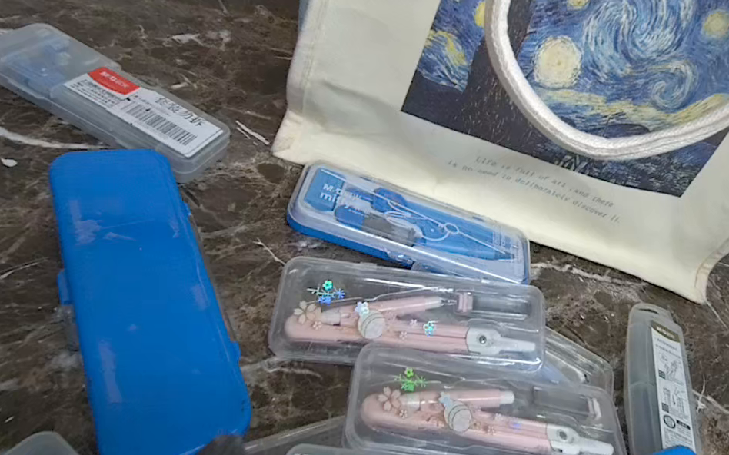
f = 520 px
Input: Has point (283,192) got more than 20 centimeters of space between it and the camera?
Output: Yes.
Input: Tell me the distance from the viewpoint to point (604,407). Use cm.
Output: Approx. 26.3 centimeters.
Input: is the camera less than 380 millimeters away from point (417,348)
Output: Yes.
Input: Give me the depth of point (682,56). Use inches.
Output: Approx. 10.9 inches.
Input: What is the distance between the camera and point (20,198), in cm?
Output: Approx. 30.3 centimeters.
